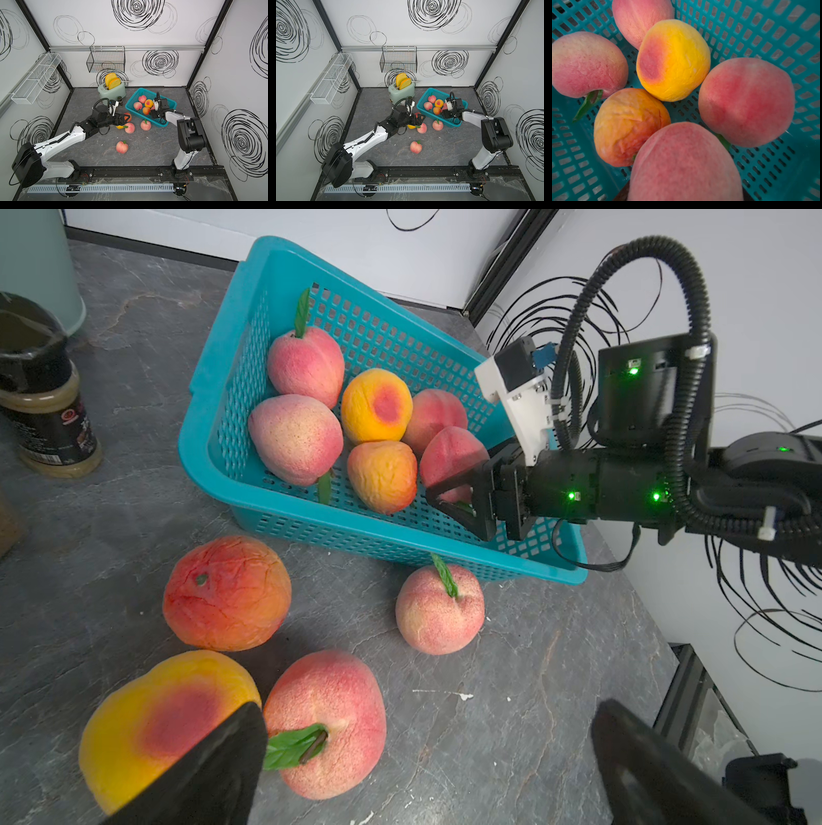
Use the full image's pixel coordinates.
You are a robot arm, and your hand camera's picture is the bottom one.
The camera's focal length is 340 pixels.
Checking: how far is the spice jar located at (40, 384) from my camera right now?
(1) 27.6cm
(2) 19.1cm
2
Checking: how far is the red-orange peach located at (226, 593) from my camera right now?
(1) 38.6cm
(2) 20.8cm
2
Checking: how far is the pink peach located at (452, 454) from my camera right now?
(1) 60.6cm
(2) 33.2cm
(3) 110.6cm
2
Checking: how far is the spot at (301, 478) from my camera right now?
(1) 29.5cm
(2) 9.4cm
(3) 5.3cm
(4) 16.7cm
1
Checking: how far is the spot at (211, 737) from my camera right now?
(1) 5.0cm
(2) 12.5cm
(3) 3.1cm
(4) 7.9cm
4
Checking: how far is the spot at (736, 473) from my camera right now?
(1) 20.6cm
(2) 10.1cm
1
